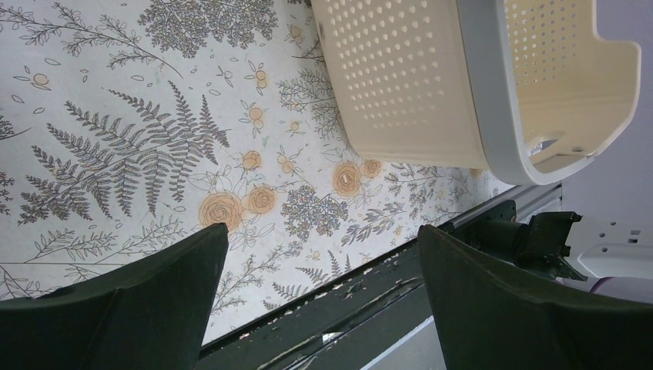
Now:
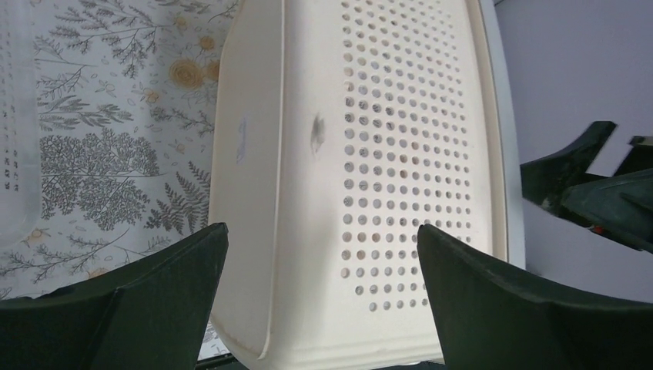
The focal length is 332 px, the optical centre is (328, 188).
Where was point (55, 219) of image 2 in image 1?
out of view
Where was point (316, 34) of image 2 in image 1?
out of view
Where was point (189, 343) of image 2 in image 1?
on the gripper
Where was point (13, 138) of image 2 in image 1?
out of view
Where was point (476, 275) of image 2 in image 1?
on the gripper
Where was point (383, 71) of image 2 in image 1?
out of view
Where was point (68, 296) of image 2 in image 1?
on the gripper
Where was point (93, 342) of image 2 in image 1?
on the gripper
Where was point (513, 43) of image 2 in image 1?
out of view
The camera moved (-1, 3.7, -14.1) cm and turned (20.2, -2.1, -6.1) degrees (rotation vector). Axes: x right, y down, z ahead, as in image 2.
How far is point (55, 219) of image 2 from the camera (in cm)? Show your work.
In image 1: out of view, so can't triangulate
Estimated depth ~ 31.5 cm
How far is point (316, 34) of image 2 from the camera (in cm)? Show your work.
In image 1: out of view, so can't triangulate
Estimated depth ~ 19.5 cm
